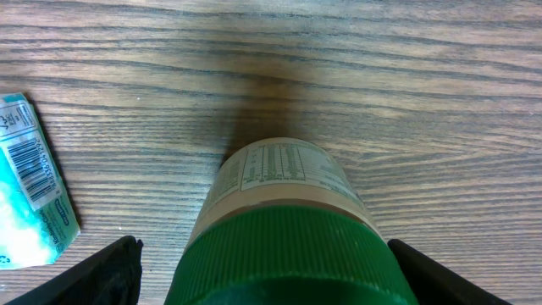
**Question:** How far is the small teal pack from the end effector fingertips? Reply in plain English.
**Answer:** The separation between the fingertips and the small teal pack measures 10.4 cm.

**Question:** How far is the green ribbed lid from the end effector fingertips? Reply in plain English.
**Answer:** The separation between the fingertips and the green ribbed lid measures 3.6 cm.

